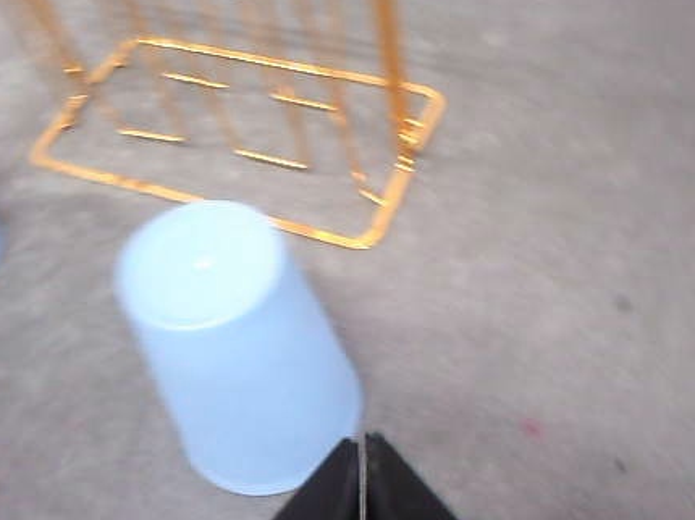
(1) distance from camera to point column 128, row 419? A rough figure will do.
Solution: About 34 cm.
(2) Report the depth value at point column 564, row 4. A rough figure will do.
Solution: About 49 cm.
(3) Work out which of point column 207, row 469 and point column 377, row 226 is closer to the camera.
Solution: Point column 207, row 469.
